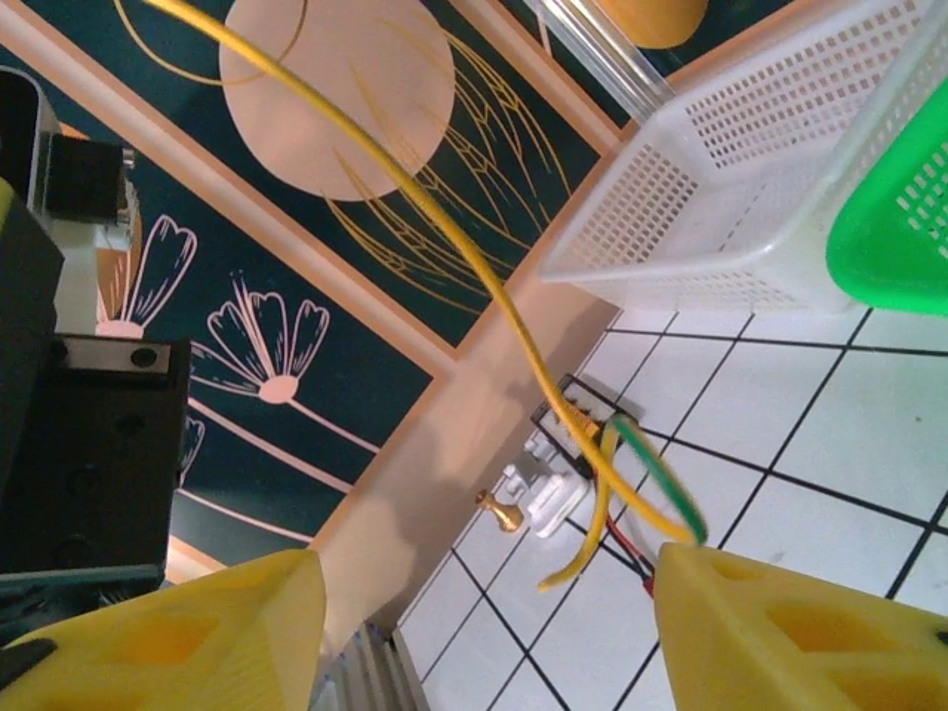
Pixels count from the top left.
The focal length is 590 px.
I need to center on the green basket seen at (886, 248). Shift left or right? right
tcp to the green basket seen at (886, 248) along the approach axis, how far
[cm] about 22.9 cm
